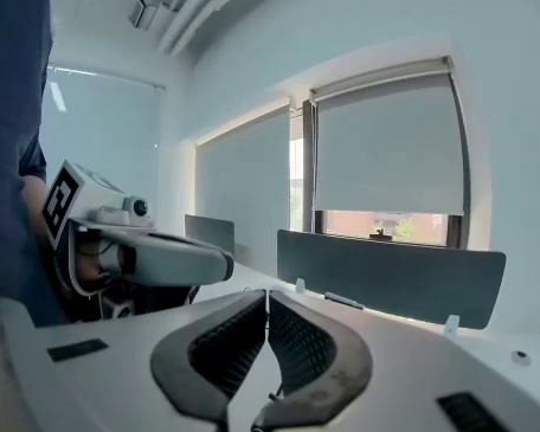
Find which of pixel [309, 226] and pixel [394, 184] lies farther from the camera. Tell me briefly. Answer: The farther one is pixel [309, 226].
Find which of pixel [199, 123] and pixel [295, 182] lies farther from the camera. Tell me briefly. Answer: The farther one is pixel [199, 123].
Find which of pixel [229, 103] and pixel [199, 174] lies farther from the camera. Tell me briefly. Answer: The farther one is pixel [199, 174].
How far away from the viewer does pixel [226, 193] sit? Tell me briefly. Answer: 143.1 cm, roughly.
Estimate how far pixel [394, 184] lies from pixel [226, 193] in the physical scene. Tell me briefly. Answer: I get 117.3 cm.
